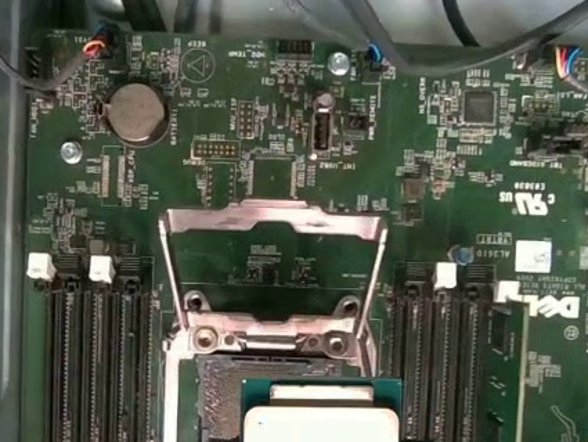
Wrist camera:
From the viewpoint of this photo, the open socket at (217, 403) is 193 millimeters away.
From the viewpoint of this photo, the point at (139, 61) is 200 millimeters away.
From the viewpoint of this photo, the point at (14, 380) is 193 millimeters away.
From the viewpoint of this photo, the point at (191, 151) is 200 millimeters away.
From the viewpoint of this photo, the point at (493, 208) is 201 millimeters away.
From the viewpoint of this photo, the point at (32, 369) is 195 millimeters away.
